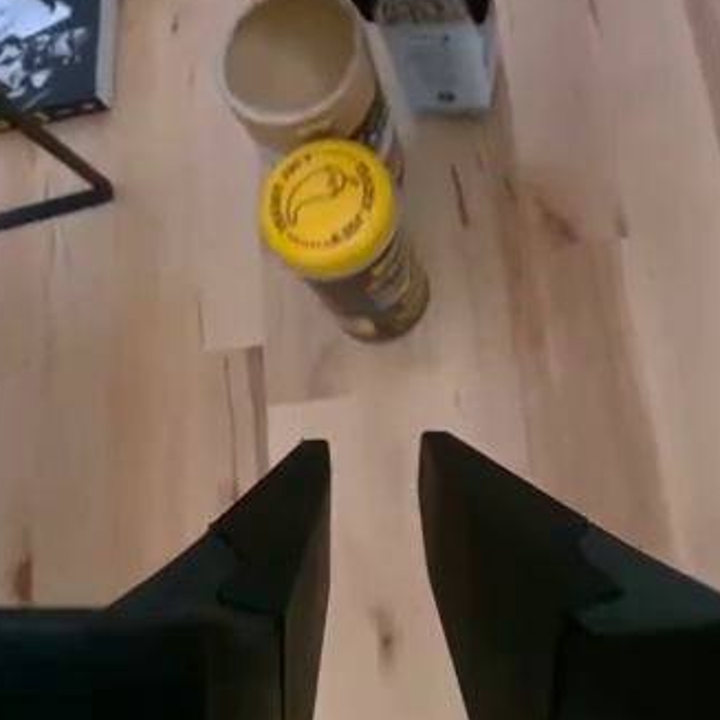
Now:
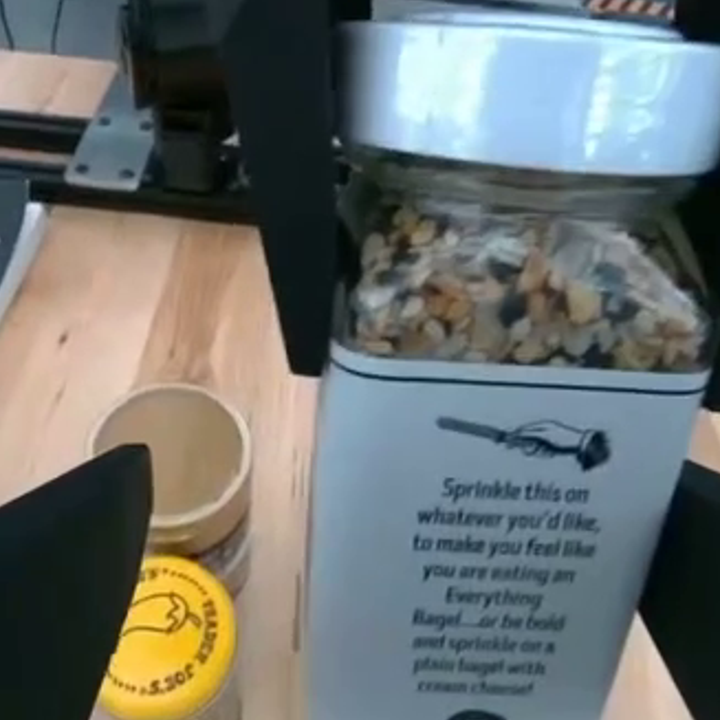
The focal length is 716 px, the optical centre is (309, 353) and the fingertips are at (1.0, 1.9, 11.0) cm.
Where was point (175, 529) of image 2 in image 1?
[314, 119]
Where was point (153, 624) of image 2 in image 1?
[319, 192]
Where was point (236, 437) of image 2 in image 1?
[343, 21]
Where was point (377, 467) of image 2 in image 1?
out of view
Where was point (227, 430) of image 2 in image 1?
[334, 19]
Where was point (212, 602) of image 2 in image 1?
[363, 163]
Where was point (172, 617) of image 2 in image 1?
[333, 183]
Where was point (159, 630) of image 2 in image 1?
[326, 196]
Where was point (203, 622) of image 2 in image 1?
[360, 180]
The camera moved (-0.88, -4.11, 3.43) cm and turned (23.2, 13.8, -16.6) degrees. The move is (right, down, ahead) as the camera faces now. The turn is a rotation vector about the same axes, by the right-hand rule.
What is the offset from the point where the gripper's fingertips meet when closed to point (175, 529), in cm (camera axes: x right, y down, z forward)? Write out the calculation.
Same point in image 1: (314, 119)
Lens distortion: small
Without the rotation = (314, 119) rotated by (-23.2, -13.8, 16.6) degrees = (166, 399)
Parallax in y = 399 − 529 = -130 px
Pixels from centre = 399 − 353 = 46 px
Depth = (focal length × move down − pixels from centre × move ahead) / parallax = (716 × (-4.11) − 46 × 3.43) / (-130) = (-2942.76 − 157.78) / (-130) = -3100.54 / (-130) = 23.9 cm
Right of the camera = (x − centre x) × depth / focal length = (175 − 309) × 23.9 / 716 = -4.5 cm
Down from the camera = (y − centre y) × depth / focal length = (529 − 353) × 23.9 / 716 = 5.9 cm
From the fingertips = (right, down, depth) − fingertips = (-4.5, 5.9, 23.9) − (1.0, 1.9, 11.0) = (-5.5, 4.0, 12.9) cm
Between the fingers? no
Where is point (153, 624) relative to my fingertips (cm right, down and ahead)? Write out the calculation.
Same point in image 1: (319, 192)
Lens distortion: small
Without the rotation = (319, 192) rotated by (-23.2, -13.8, 16.6) degrees = (148, 467)
Parallax in y = 467 − 624 = -157 px
Pixels from centre = 467 − 353 = 114 px
Depth = (focal length × move down − pixels from centre × move ahead) / parallax = (716 × (-4.11) − 114 × 3.43) / (-157) = (-2942.76 − 391.02) / (-157) = -3333.78 / (-157) = 21.2 cm
Right of the camera = (x − centre x) × depth / focal length = (153 − 309) × 21.2 / 716 = -4.6 cm
Down from the camera = (y − centre y) × depth / focal length = (624 − 353) × 21.2 / 716 = 8.0 cm
From the fingertips = (right, down, depth) − fingertips = (-4.6, 8.0, 21.2) − (1.0, 1.9, 11.0) = (-5.6, 6.1, 10.2) cm
Between the fingers? no
